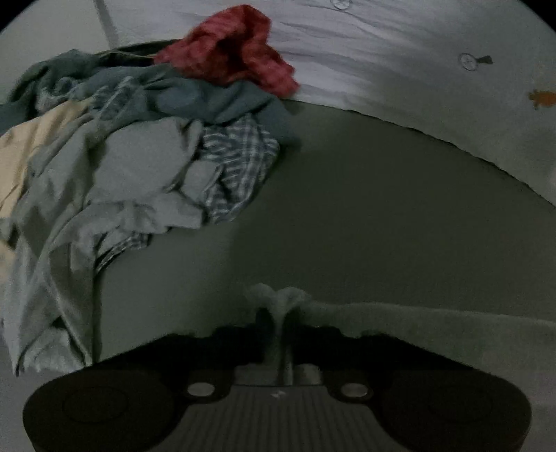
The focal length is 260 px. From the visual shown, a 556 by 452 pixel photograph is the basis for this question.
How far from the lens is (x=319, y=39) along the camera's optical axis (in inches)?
11.28

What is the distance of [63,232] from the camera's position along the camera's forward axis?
0.548 ft

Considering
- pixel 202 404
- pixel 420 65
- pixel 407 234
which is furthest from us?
pixel 420 65

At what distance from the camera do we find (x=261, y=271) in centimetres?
19.9

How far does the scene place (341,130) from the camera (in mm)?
323

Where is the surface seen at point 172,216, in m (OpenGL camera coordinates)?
(-0.098, 0.034, -0.220)

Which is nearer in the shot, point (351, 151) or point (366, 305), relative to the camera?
point (366, 305)

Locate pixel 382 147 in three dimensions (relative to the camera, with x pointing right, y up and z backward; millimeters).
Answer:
(130, 137, -298)

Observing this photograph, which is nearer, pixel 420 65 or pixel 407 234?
pixel 407 234

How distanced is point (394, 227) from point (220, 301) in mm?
163

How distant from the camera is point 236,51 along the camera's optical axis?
207 mm

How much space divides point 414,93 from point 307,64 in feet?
0.566

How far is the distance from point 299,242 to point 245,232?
0.047 meters

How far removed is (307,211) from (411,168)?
0.153 metres

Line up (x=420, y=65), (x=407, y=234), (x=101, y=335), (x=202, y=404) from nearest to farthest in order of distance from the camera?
1. (x=202, y=404)
2. (x=101, y=335)
3. (x=407, y=234)
4. (x=420, y=65)

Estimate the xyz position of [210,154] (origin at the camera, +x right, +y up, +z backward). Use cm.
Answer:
(-6.8, 9.5, -23.0)

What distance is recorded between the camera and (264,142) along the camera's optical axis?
0.795 feet

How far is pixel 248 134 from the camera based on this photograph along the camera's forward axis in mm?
231

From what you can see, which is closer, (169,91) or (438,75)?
(169,91)

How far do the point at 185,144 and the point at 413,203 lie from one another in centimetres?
22.9

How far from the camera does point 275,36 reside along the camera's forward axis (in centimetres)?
30.5

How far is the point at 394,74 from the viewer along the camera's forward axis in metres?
0.285

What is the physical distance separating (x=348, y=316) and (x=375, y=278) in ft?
0.149
